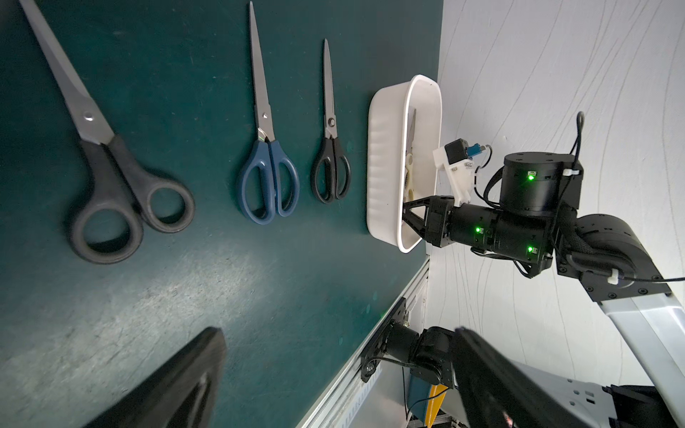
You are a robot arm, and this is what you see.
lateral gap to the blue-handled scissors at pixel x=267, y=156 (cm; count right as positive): -6
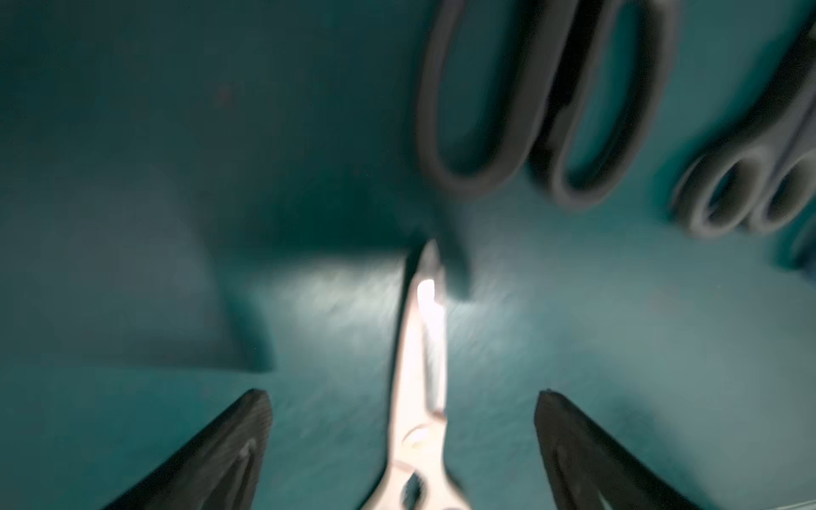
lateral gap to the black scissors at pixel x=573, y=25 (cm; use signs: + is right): 4
